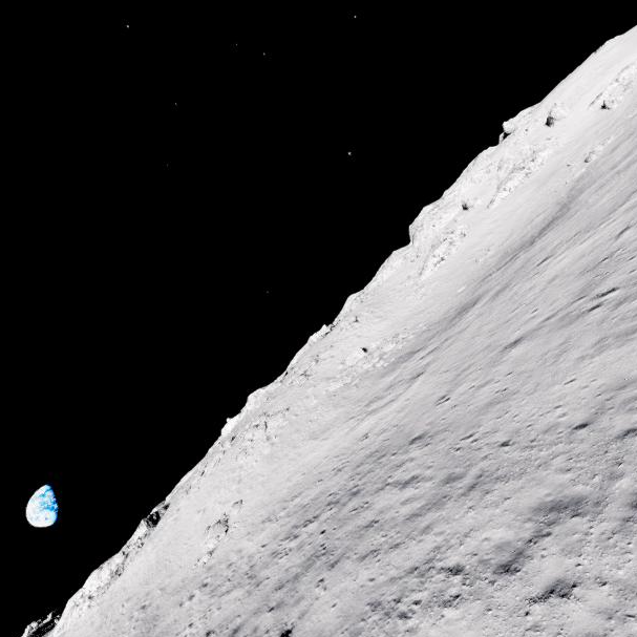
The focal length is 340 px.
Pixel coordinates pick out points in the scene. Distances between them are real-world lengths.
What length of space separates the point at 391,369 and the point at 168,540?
2841cm

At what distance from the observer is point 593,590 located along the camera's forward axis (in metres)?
5.84

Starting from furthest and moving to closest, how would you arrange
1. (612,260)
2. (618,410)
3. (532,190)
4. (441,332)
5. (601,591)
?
(532,190) → (441,332) → (612,260) → (618,410) → (601,591)

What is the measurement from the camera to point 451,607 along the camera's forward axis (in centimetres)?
738

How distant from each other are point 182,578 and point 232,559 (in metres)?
6.80

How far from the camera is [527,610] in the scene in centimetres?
628

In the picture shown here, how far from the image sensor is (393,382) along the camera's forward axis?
88.9 ft

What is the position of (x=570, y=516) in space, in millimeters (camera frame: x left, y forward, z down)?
(-5427, 7271, 4284)

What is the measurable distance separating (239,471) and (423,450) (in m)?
25.7

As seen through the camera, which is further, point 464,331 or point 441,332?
point 441,332

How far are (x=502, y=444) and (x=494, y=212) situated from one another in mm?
47913

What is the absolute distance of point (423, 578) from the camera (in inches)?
336

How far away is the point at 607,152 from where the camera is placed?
36089mm

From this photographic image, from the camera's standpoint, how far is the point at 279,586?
13992mm

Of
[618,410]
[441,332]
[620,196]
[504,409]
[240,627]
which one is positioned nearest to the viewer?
[618,410]

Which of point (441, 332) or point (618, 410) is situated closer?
point (618, 410)

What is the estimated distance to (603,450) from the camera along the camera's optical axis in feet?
26.5

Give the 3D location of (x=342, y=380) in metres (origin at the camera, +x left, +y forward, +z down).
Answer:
(-2.54, 35.20, 6.54)

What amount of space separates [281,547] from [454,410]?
1139cm

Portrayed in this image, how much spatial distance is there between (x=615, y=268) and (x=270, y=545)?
2219 centimetres

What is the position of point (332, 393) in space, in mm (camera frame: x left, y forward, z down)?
(-1431, 34952, 7817)

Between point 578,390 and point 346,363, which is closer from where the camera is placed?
point 578,390

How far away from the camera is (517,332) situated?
1706 cm
